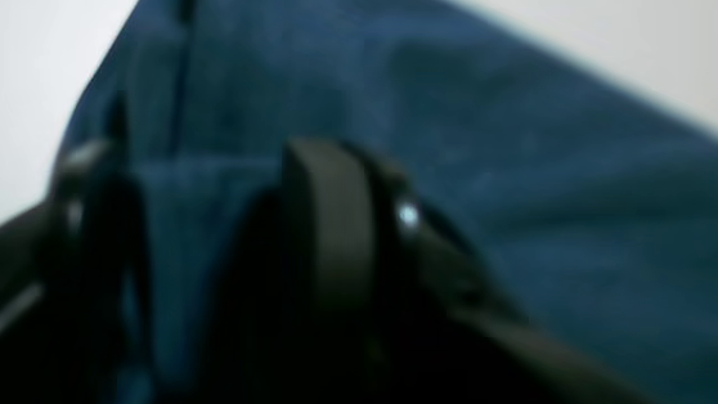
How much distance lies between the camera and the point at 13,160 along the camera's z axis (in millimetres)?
141

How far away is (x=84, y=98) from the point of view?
0.15 m

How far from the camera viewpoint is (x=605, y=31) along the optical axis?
0.23 metres

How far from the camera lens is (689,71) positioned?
234 millimetres

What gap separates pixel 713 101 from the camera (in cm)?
23.4

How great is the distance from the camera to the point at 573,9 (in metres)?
0.23

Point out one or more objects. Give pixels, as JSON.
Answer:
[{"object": "T-shirt", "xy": [534, 185]}]
